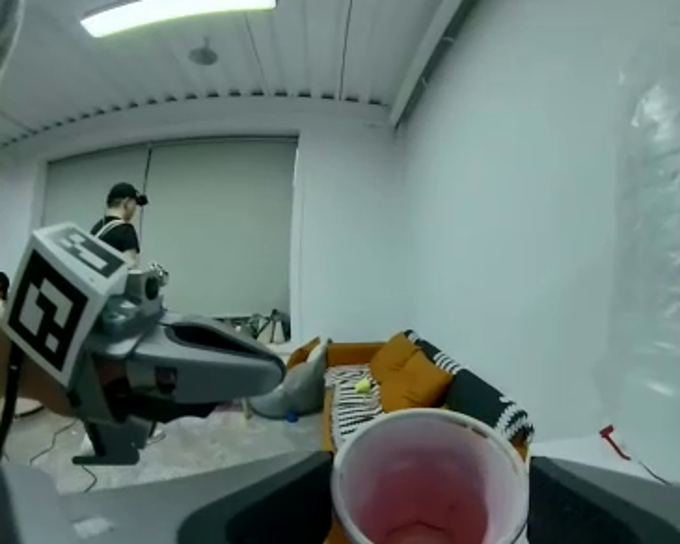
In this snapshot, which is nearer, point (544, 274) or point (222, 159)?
point (544, 274)

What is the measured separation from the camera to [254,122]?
9.483 ft

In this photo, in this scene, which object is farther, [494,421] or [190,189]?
[190,189]

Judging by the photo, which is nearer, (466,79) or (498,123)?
(498,123)

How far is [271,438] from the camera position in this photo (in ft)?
5.835

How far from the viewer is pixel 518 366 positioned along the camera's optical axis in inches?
30.43

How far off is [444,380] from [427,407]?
5.68 inches

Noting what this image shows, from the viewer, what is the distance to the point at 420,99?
2.318 m

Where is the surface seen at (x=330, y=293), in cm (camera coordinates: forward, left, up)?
(282.9, 9.4, -20.7)

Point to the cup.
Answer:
(427,505)

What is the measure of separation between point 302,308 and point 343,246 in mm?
720

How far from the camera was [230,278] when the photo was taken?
3.120 m

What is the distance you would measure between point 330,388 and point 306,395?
412 millimetres

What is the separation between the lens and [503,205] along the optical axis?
0.951m

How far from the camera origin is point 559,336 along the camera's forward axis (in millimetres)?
591

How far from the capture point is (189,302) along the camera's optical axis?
312.1cm

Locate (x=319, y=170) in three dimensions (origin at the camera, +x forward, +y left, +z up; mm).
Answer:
(2877, 227, 1004)

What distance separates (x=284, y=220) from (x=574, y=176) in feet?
9.202
